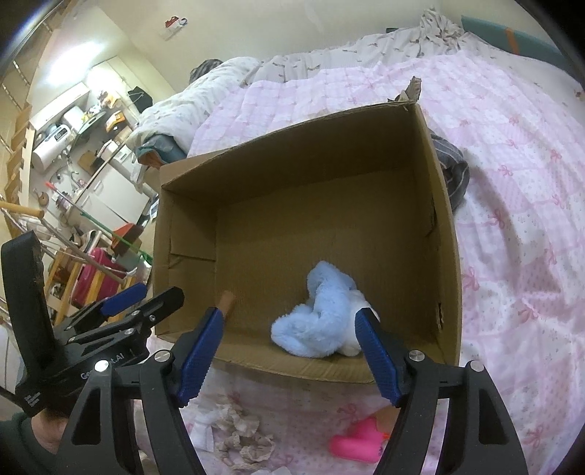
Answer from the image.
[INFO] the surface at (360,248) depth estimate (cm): 22.0
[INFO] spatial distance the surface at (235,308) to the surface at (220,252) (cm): 8.4
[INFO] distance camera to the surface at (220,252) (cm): 30.9
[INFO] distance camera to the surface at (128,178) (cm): 209.1
